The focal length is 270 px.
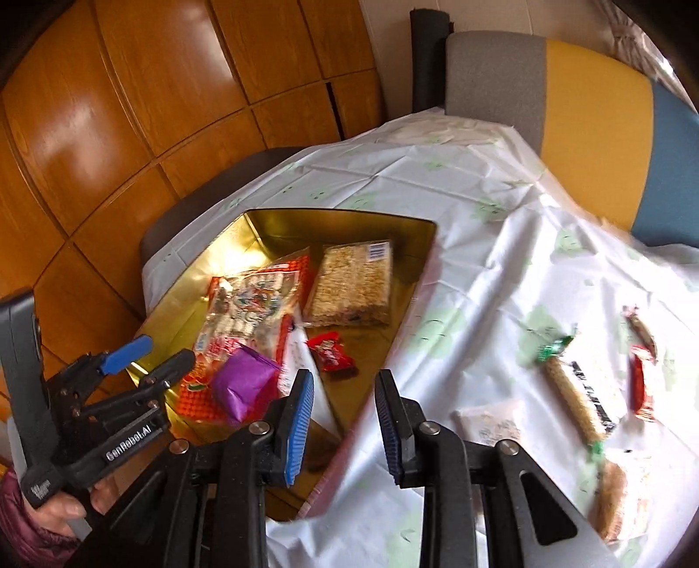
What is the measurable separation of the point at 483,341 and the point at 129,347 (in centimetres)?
30.7

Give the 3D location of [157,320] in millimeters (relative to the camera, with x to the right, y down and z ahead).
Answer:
(-230, 19, 276)

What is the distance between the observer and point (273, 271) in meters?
0.312

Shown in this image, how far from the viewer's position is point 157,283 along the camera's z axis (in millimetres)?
409

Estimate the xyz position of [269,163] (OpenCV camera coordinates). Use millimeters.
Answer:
(-205, -397, 659)

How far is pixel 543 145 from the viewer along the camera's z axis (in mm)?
547

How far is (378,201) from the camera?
378mm

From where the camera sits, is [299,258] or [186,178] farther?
[186,178]

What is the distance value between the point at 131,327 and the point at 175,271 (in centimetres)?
63.2

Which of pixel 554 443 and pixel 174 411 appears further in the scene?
pixel 174 411

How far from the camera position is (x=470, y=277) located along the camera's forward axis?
250 millimetres

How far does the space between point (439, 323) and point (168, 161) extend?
0.916 meters

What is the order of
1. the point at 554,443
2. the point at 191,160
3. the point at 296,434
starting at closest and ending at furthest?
the point at 296,434, the point at 554,443, the point at 191,160

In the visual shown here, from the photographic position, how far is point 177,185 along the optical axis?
28.00 inches

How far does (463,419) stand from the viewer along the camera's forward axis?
0.551ft

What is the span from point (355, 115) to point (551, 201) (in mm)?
1106

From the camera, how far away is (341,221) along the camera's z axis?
0.301m

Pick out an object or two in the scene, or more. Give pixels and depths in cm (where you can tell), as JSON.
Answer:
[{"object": "green-ended wafer bar", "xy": [576, 393]}, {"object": "pale packet", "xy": [489, 421], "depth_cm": 15.5}, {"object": "white tablecloth", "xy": [437, 183], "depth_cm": 37.6}, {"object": "puffy purple packet", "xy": [244, 386], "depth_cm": 19.6}, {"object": "small red candy packet", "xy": [330, 351], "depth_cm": 21.4}]
